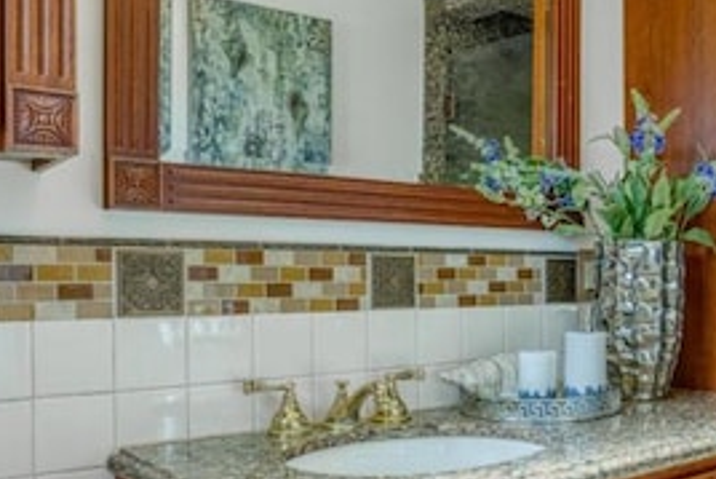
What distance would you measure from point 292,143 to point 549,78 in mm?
682

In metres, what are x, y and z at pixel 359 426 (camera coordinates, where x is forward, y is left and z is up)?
(1.51, -0.01, -0.33)

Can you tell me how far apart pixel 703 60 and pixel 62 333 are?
4.66 ft

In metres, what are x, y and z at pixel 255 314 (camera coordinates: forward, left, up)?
(1.54, 0.17, -0.13)

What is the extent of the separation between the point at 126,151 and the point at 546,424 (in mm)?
828

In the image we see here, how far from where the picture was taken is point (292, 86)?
1.61m

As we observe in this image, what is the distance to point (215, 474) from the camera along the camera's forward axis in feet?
3.97

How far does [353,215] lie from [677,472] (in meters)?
0.76

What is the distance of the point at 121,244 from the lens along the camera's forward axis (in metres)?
1.45

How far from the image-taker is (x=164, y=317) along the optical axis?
146cm

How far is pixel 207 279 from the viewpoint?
1.50m

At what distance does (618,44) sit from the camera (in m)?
2.08

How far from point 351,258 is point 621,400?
63 centimetres

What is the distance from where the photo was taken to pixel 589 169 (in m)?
2.01

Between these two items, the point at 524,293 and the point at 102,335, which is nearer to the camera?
the point at 102,335

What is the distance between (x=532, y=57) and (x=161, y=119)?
860mm

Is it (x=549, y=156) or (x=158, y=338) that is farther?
(x=549, y=156)

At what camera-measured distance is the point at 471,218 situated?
70.5 inches

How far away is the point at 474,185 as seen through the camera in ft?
5.93

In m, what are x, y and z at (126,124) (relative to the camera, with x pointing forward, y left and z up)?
(1.45, 0.34, 0.17)

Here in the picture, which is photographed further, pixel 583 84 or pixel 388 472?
pixel 583 84
